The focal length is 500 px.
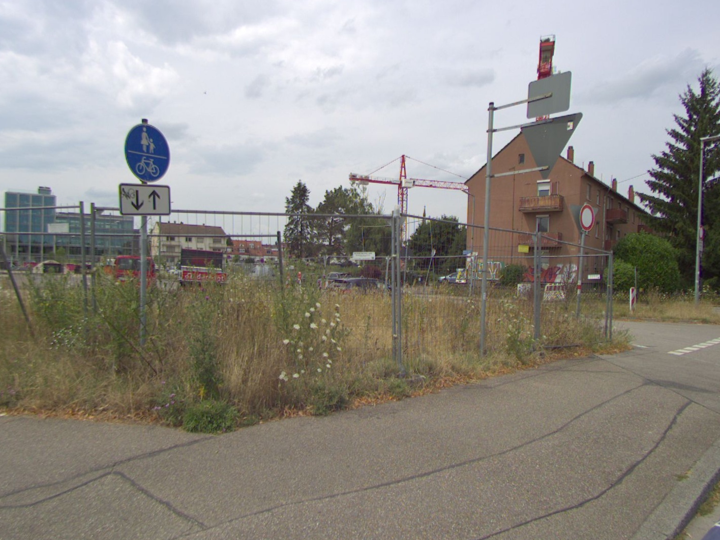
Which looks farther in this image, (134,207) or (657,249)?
(657,249)

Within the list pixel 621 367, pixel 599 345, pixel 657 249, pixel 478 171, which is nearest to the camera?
pixel 621 367

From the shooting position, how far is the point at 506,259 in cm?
4388

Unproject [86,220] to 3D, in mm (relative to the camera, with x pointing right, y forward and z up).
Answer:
(-3073, 5466, 530)

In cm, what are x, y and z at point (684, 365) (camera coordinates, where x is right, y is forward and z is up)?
(538, 877, -153)

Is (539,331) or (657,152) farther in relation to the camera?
(657,152)

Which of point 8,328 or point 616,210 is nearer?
point 8,328

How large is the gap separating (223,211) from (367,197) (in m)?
62.8

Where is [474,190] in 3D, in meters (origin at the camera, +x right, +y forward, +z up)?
(10.08, 45.61, 6.75)

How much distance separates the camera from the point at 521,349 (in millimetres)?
7772

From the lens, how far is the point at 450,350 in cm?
682

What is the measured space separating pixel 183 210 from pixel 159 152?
2.24 feet

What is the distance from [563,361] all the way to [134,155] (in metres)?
6.70

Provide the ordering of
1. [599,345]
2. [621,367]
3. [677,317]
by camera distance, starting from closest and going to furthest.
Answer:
[621,367] < [599,345] < [677,317]

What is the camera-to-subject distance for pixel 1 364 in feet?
16.5

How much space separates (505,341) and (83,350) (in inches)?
230

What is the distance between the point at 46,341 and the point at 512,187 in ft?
137

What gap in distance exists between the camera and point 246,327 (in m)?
5.75

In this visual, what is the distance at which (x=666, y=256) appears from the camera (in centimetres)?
4096

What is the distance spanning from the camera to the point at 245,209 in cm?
565

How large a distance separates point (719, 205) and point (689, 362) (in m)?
41.9

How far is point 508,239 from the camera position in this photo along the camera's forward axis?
144 ft

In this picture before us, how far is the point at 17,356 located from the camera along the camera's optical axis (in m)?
5.24
